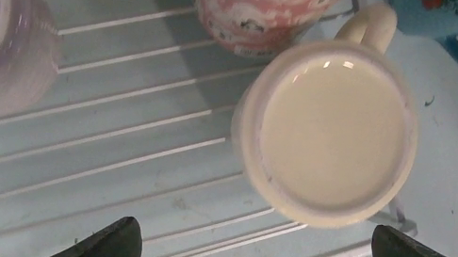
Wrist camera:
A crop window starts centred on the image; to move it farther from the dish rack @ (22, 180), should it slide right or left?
right
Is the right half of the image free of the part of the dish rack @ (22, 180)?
yes
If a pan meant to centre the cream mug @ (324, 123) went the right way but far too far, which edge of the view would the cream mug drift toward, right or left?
left
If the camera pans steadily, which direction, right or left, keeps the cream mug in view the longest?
right
